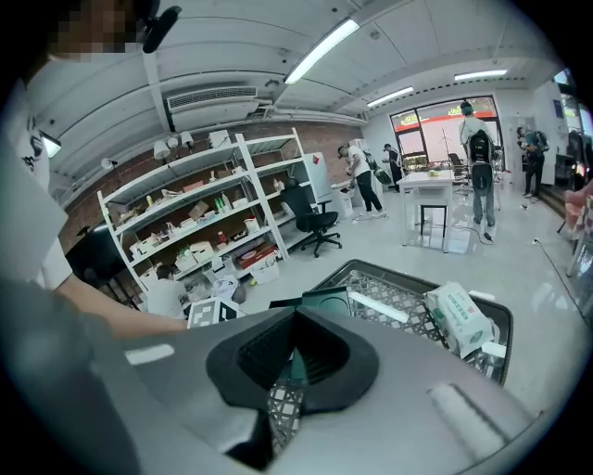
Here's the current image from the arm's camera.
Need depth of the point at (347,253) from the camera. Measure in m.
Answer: 1.829 m
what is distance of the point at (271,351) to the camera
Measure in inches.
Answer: 2.7 in
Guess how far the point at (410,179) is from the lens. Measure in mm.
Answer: 1233 mm
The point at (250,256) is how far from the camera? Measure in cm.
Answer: 200.3 cm
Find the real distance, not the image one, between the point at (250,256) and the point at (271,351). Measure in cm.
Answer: 206.0 cm
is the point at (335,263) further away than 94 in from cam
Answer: no
